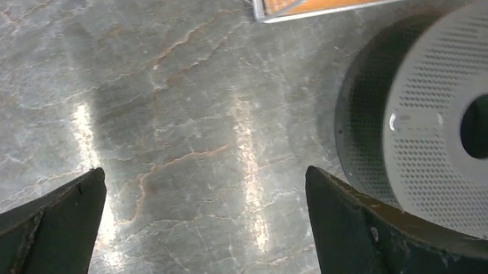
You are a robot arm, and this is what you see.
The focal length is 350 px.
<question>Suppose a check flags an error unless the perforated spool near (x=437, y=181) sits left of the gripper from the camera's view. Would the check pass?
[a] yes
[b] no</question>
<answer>b</answer>
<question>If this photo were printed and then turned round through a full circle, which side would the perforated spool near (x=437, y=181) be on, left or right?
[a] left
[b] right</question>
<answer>b</answer>
